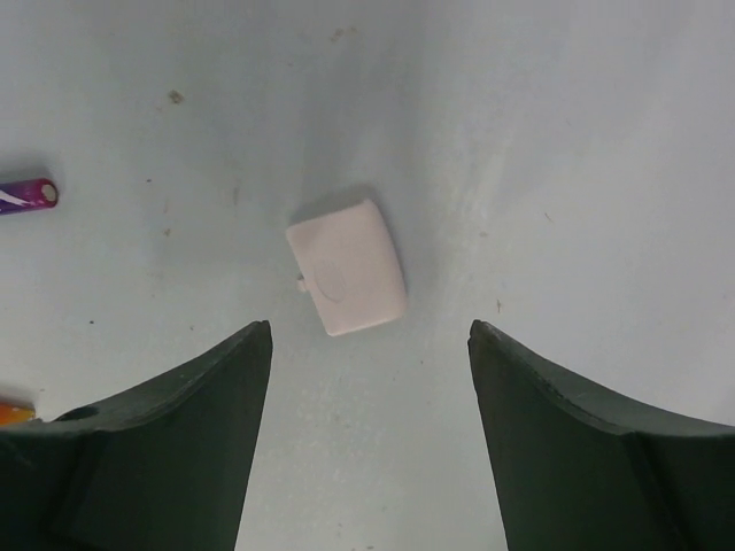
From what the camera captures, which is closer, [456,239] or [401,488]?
[456,239]

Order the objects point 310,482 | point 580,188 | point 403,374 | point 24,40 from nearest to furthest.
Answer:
point 24,40
point 580,188
point 403,374
point 310,482

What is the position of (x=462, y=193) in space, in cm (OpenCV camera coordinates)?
(3.4, -3.2, 17.0)

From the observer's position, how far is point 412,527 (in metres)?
0.241

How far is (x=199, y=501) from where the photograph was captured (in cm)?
8.8

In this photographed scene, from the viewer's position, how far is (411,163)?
0.538ft

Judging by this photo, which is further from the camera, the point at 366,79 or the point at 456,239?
the point at 456,239

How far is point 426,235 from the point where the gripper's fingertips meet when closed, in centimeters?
4.8

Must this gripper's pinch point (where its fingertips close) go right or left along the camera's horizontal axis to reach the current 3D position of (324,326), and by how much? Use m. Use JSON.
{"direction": "left", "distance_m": 0.019}

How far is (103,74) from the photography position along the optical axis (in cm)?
14.4

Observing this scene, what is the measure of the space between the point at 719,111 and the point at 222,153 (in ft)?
0.600

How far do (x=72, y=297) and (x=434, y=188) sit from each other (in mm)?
146

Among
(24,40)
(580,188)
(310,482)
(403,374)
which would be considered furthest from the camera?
(310,482)

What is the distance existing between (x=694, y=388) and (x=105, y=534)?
0.250 metres

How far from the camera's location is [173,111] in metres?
0.150

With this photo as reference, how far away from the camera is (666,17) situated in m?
0.152

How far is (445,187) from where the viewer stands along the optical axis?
168mm

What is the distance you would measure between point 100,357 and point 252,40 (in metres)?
0.138

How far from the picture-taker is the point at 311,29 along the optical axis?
0.144 m

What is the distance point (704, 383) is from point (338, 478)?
7.31 inches

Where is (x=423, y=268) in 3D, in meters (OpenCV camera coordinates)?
(0.020, -0.004, 0.181)

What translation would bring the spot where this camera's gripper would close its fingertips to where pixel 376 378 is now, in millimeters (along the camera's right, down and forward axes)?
(3, 28, 51)

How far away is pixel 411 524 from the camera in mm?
240

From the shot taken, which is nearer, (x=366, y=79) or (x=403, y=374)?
(x=366, y=79)

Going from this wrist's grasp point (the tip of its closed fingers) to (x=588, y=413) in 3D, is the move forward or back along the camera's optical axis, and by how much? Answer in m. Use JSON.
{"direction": "back", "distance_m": 0.076}

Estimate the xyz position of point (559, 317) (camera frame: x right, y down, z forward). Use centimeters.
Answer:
(8.2, 1.7, 19.5)

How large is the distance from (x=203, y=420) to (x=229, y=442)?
0.018 meters
